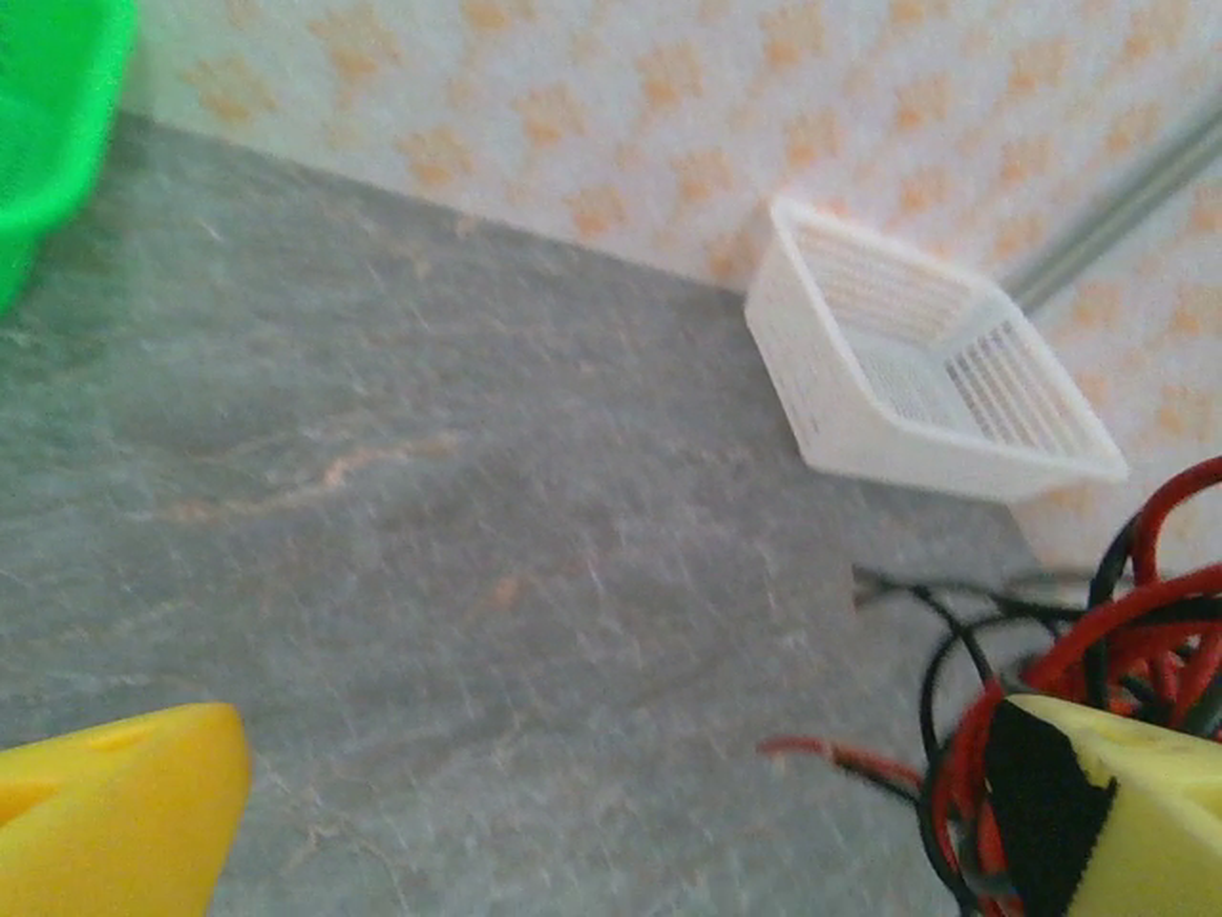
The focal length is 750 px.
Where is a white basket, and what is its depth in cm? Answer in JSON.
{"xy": [913, 377], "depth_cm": 80.8}
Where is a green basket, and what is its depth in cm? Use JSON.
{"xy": [65, 48], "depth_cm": 42.8}
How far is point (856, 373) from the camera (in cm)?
53.7
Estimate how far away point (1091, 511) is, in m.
0.741
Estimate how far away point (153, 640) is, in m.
0.321
